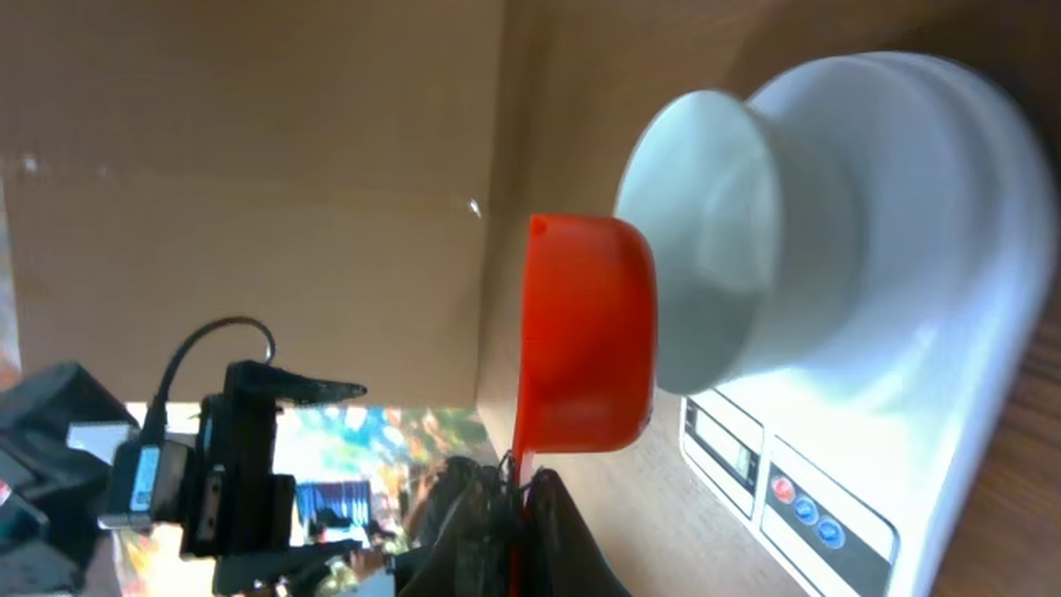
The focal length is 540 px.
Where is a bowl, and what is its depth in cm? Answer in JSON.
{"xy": [735, 193], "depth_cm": 24.7}
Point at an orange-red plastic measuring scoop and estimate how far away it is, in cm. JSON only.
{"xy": [587, 365], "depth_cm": 9.9}
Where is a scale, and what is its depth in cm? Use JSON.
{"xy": [834, 441], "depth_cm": 21.4}
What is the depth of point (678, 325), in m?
0.254
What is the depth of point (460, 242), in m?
1.020
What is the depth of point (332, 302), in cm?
98.8
